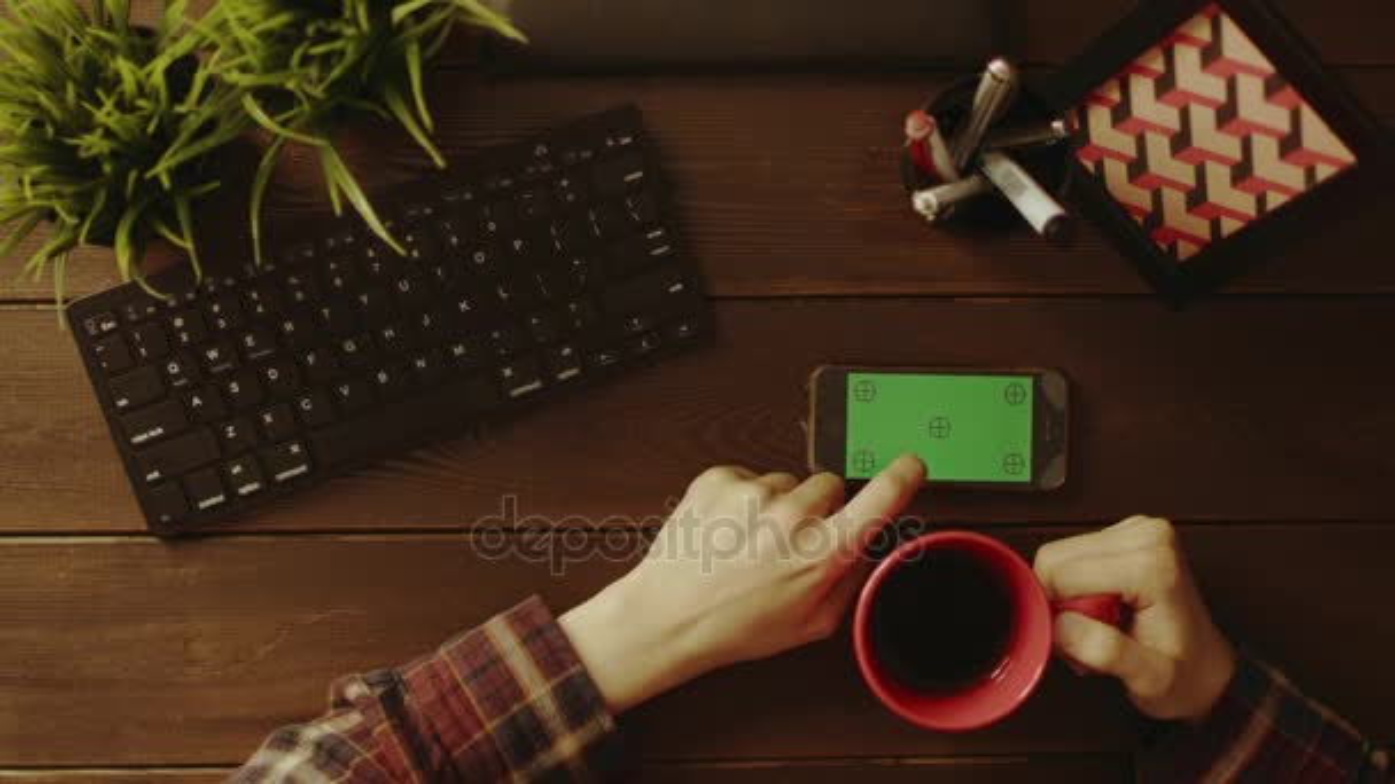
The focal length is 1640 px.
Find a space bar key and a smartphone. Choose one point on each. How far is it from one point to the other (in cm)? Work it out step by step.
Space bar key: pixel (402, 422), depth ≈ 78.5 cm
Smartphone: pixel (941, 425), depth ≈ 79.6 cm
Offset in the image plane ≈ 26.0 cm
Depth offset = 79.6 - 78.5 = 1.1 cm
Straight-line distance = √(offset in the image plane² + depth offset²) = √(26.0² + 1.1²) = 26.0 cm
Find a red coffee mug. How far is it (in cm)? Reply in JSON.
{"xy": [1017, 645], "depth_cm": 71.6}
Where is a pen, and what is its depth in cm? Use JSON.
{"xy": [985, 111], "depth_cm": 71.6}
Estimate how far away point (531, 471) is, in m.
0.803
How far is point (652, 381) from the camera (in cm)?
80.6
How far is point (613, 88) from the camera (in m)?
0.805
